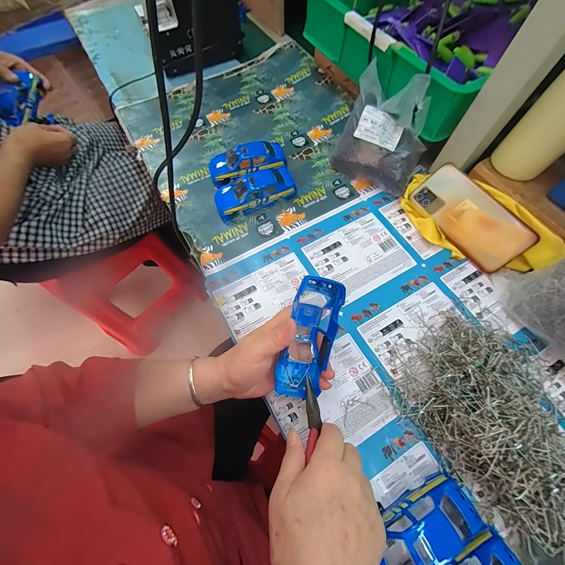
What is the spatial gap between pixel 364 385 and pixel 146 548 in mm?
243

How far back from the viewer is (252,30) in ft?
2.204

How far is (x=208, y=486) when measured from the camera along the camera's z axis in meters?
0.318

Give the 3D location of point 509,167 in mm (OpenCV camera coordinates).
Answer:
(315, -160, 365)

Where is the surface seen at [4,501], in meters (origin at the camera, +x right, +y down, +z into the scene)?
(-0.174, 0.137, 0.164)

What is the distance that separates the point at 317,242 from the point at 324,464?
286 millimetres

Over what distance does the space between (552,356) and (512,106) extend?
1.018 ft

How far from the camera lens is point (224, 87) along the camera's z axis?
56.7cm

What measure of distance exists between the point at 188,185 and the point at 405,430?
1.572ft

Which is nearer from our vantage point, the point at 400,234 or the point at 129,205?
the point at 400,234

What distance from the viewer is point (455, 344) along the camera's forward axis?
1.049 feet

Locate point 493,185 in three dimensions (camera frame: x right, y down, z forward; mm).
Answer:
(302, -139, 376)

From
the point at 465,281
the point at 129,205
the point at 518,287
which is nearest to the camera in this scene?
the point at 518,287

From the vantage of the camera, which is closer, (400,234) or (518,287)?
(518,287)

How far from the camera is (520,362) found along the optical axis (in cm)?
31.8

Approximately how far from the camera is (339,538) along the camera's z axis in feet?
0.576

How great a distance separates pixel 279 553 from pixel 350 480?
0.220 feet

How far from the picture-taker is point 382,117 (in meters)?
0.400

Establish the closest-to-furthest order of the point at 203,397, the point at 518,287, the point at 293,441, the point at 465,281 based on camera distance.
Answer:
the point at 293,441
the point at 203,397
the point at 518,287
the point at 465,281

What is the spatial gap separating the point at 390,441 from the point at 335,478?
0.428 ft

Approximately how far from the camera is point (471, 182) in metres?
0.382

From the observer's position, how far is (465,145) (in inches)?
14.56

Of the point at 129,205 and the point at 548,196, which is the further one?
the point at 129,205
